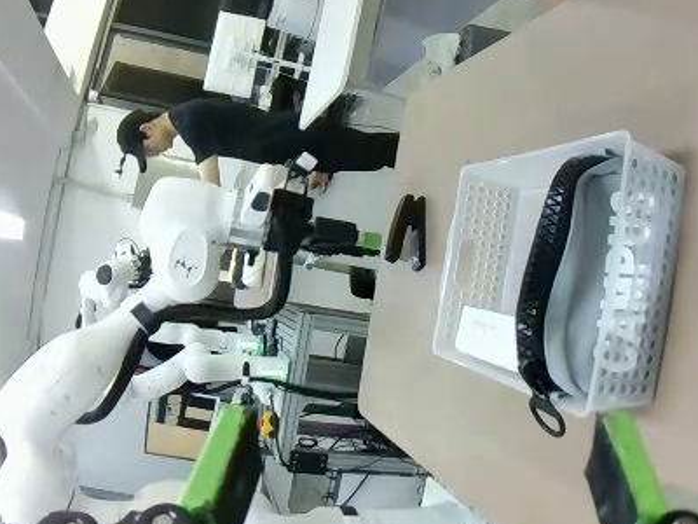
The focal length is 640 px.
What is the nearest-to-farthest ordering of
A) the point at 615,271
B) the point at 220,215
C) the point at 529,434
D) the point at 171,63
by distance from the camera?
the point at 615,271, the point at 529,434, the point at 220,215, the point at 171,63

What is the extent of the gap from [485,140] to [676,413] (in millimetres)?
583

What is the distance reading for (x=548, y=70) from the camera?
0.759m

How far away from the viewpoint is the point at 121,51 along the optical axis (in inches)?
210.92

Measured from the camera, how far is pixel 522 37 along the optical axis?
84.2cm

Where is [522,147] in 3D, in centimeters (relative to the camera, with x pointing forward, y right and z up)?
(83.4, 23.6, 15.5)

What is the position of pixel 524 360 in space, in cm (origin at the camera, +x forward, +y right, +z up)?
(48.7, 13.8, -7.9)

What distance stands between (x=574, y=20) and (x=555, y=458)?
1.692 ft

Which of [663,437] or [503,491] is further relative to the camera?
[503,491]

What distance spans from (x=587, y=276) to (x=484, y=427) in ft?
1.441

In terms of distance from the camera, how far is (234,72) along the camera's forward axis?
4578 mm

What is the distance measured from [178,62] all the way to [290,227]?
16.525ft

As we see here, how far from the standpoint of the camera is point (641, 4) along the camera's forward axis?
558 millimetres

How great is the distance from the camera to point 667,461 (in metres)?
0.483

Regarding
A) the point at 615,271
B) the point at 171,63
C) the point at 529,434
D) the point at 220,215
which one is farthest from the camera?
the point at 171,63

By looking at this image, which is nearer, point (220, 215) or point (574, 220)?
point (574, 220)

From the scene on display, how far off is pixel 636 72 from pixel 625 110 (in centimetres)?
4.1

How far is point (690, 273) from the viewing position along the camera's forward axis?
0.483 metres

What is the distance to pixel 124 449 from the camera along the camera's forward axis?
5061 millimetres

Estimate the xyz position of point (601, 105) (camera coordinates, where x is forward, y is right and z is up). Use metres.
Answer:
(0.636, 0.272, 0.168)

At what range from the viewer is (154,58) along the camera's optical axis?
5.397 metres

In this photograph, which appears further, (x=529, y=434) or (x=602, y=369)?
(x=529, y=434)

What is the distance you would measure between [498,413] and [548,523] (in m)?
0.198
